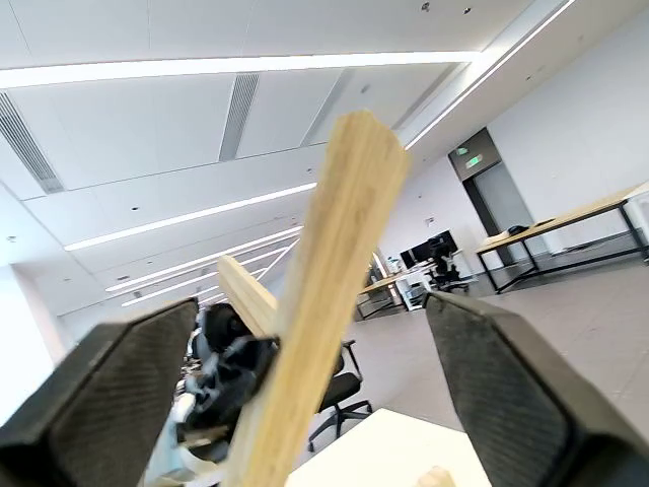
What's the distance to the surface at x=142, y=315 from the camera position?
0.077 meters.
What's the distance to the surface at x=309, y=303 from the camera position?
0.137 meters.
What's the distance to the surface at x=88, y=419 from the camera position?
0.052 meters.
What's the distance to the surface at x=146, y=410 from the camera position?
0.069 meters.
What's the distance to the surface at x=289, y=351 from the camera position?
0.141 meters.
